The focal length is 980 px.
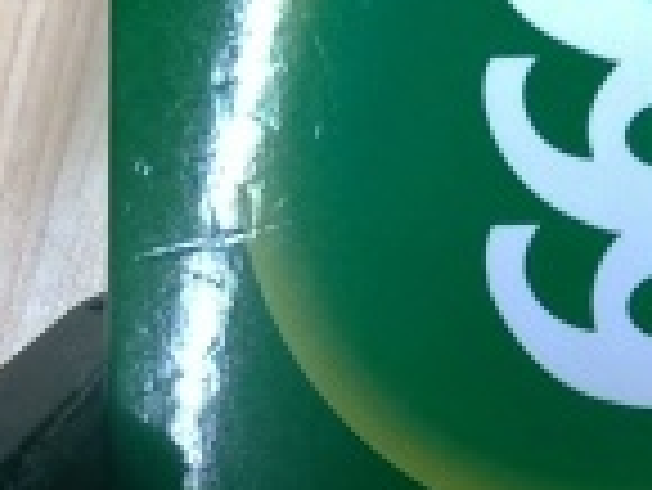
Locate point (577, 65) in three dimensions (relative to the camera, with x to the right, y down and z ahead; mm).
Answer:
(17, -12, 67)

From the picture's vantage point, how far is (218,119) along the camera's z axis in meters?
0.073

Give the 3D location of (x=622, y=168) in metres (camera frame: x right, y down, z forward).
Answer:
(0.020, -0.005, 0.066)

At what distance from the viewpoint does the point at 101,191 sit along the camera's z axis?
156 millimetres

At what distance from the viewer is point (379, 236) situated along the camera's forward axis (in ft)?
0.229

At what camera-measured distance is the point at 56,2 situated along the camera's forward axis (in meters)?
0.162

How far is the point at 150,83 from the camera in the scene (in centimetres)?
7.4

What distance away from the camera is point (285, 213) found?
71 millimetres

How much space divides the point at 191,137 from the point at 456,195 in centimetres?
1.9

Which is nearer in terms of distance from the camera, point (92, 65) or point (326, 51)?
point (326, 51)

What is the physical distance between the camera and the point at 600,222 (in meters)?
0.066

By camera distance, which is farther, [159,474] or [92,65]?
[92,65]

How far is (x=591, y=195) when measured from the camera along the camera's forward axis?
0.066 metres

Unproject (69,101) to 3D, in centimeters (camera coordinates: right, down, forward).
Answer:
(-3.7, -2.1, 15.9)

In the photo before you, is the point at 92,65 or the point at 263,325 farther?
the point at 92,65

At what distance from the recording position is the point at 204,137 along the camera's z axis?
73 mm

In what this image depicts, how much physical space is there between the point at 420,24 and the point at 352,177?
0.012 m

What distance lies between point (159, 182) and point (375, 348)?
0.019 m

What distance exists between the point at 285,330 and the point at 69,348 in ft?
0.085
